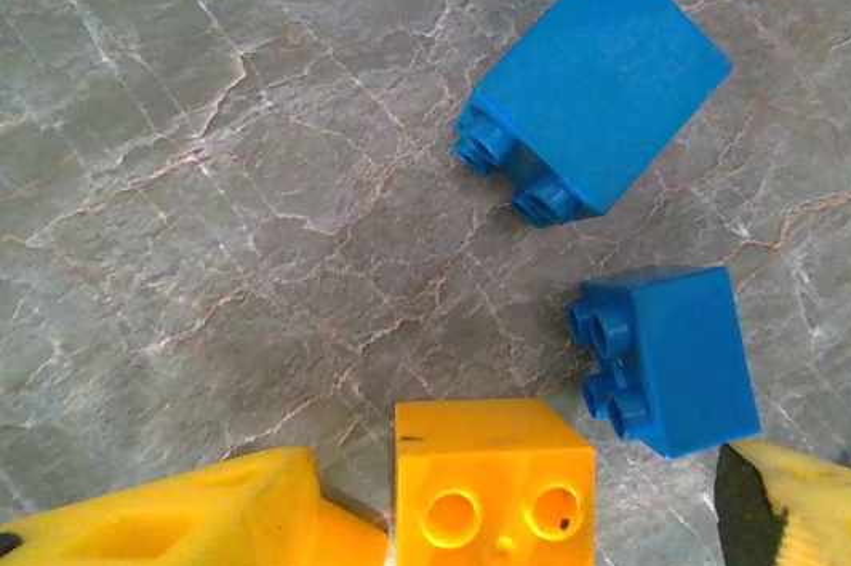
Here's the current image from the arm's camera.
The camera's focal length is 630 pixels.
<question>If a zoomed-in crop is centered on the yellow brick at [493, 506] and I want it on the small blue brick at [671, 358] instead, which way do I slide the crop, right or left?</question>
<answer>Right.</answer>
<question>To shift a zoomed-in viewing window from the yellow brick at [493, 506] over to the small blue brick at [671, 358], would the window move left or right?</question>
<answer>Right.</answer>
